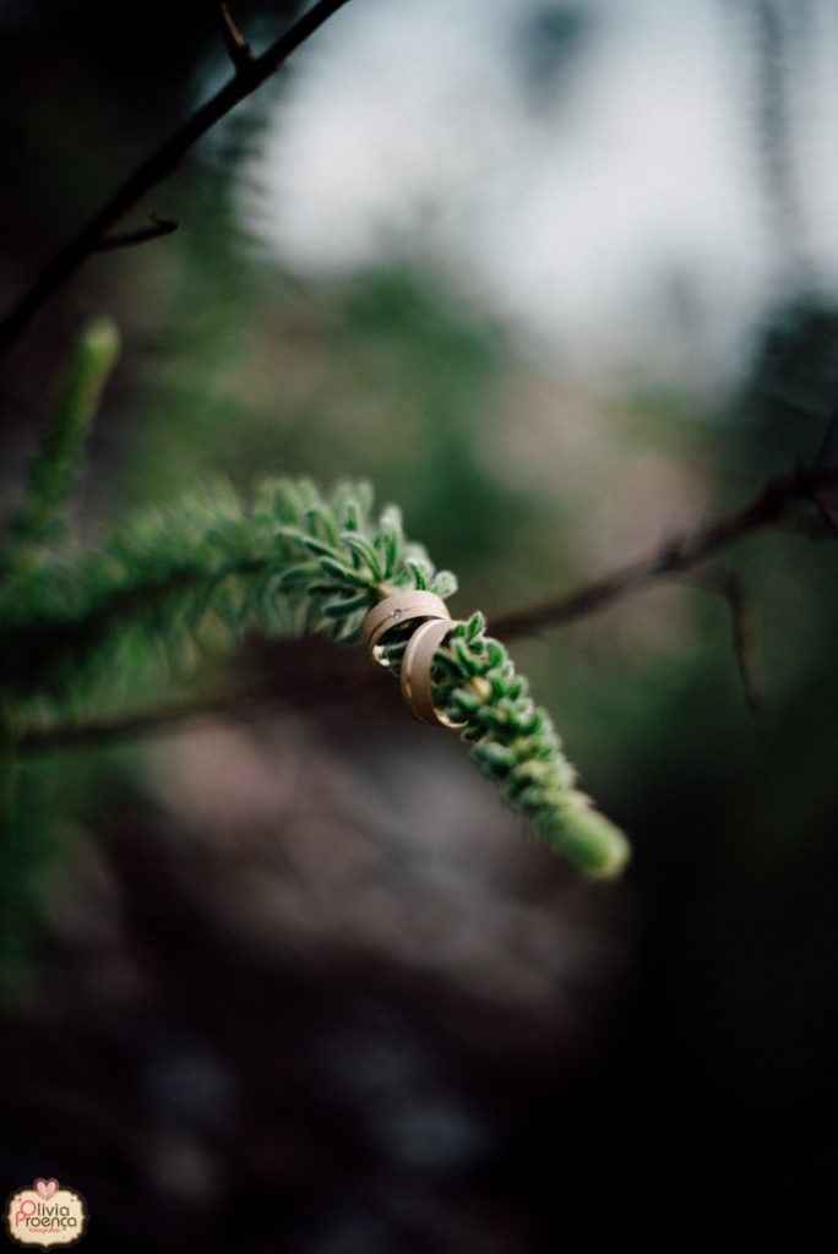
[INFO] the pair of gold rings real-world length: 2.6 cm
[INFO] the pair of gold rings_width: 1.7 cm
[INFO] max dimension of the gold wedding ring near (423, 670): 1.8 cm
